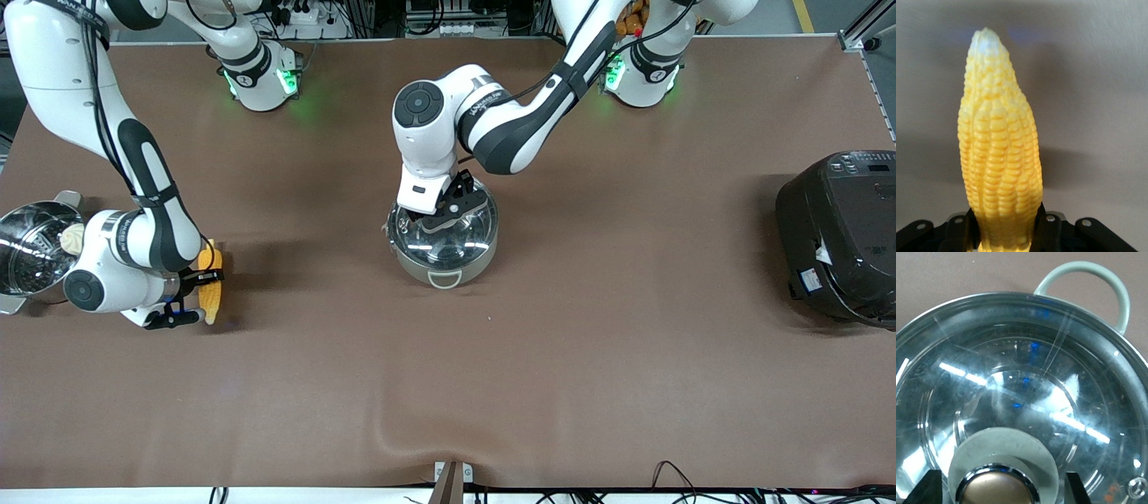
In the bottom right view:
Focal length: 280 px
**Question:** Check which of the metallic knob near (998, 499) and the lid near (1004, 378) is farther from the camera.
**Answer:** The lid

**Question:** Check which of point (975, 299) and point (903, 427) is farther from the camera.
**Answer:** Point (903, 427)

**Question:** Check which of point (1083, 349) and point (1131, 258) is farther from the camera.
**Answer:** Point (1131, 258)

